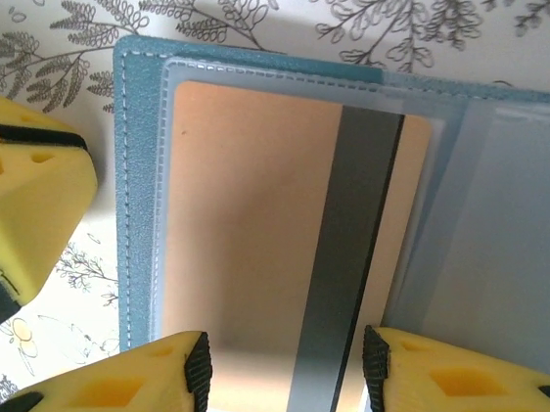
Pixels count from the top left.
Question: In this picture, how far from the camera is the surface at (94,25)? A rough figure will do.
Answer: 109mm

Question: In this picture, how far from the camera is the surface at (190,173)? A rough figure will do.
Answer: 87mm

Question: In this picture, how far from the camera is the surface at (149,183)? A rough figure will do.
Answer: 93mm

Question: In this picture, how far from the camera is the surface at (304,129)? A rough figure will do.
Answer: 79mm

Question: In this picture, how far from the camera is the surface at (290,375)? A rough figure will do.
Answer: 98mm

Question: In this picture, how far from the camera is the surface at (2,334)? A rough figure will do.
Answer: 160mm

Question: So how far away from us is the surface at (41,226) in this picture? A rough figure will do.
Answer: 93mm

